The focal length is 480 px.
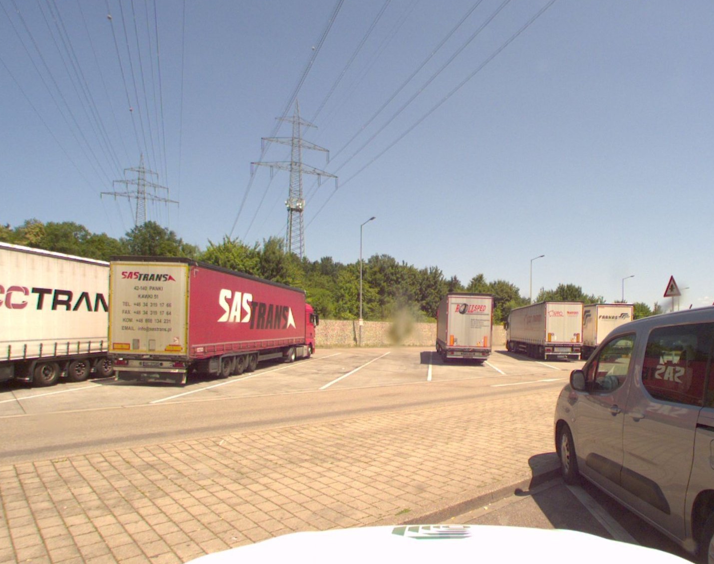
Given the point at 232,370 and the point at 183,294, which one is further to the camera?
the point at 232,370

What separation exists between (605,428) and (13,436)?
29.6 ft

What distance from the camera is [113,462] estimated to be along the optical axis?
5783 millimetres

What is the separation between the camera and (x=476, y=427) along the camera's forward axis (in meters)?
7.34

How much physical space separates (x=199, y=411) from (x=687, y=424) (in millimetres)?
10195

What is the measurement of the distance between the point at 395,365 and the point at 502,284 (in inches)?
1958

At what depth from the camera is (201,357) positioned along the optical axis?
1676 cm

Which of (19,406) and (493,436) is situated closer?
(493,436)

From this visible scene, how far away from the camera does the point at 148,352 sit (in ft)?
52.6

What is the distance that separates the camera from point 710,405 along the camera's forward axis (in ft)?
8.07

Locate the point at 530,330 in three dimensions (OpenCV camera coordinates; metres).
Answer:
(13.15, 3.50, 34.73)

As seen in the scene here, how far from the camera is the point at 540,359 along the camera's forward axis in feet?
106

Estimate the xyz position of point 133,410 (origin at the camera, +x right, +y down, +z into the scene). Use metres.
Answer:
(-4.94, 2.91, 11.51)

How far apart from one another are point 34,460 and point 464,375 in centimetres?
1718

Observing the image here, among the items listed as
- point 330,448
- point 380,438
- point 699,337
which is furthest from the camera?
point 380,438

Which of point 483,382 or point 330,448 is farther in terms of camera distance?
point 483,382

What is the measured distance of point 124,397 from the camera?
14.0m

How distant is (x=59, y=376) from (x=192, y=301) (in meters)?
4.83

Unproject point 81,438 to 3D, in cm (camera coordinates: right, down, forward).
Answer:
(-420, 243, 796)

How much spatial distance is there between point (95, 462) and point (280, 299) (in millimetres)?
19069

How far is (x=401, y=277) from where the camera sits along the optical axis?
2291 inches

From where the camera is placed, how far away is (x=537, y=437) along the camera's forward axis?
6.60 m

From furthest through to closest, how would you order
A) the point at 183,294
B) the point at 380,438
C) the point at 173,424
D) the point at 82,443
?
the point at 183,294 → the point at 173,424 → the point at 82,443 → the point at 380,438
